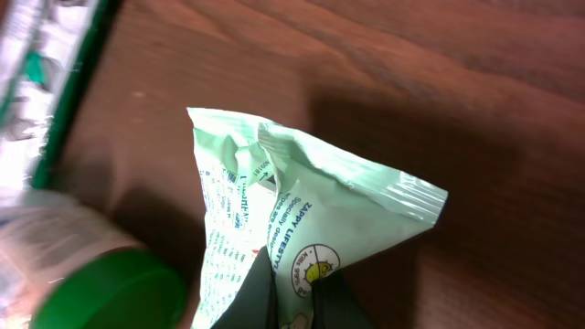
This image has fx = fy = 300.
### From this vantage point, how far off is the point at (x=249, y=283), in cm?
The point at (x=249, y=283) sits about 6.9 cm away.

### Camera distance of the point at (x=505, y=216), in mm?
109 mm or so.

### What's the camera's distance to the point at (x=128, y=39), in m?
Depth: 0.210 m.

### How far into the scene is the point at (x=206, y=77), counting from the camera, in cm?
17.6 cm, roughly.

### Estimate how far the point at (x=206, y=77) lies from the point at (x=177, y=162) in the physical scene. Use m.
I get 0.054 m.

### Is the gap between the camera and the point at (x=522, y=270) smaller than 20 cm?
Yes.

